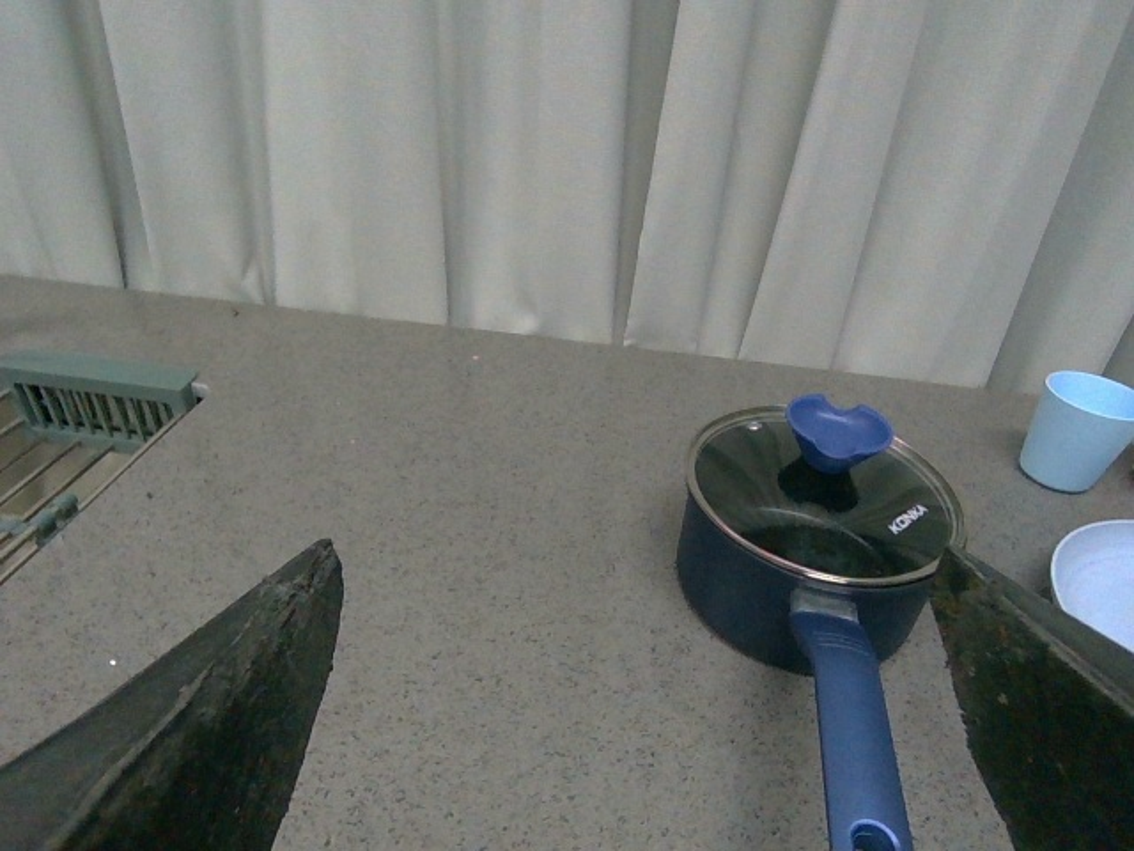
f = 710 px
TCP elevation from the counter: 10.6 in.
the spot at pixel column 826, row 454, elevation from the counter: 4.8 in.
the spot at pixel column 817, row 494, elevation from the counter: 3.2 in.
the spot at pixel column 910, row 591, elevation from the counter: 2.8 in.
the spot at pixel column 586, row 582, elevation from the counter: 0.0 in.
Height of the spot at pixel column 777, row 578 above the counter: 2.9 in.
